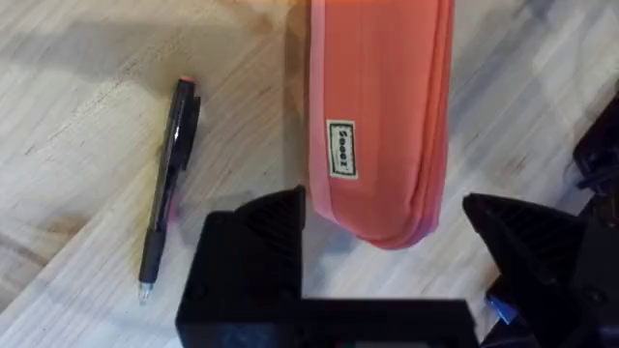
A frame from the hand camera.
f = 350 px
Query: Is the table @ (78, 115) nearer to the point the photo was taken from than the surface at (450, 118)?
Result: yes
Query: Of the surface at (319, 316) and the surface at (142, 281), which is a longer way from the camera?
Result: the surface at (142, 281)
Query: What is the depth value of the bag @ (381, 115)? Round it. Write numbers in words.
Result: nineteen centimetres
